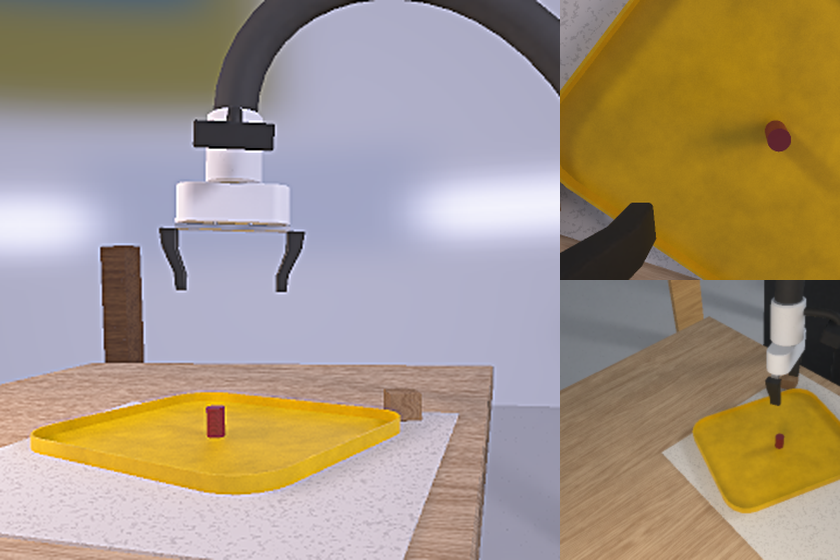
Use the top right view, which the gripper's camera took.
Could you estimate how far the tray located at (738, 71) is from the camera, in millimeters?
Its depth is about 256 mm.

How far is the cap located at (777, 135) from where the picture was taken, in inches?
9.4 in from the camera.

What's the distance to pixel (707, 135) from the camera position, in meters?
0.274 m.

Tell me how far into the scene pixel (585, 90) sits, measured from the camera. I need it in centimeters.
It's roughly 27.6 cm from the lens.

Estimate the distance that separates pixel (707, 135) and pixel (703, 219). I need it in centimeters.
That's roughly 7.6 cm.

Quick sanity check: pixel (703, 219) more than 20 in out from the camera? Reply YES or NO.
NO

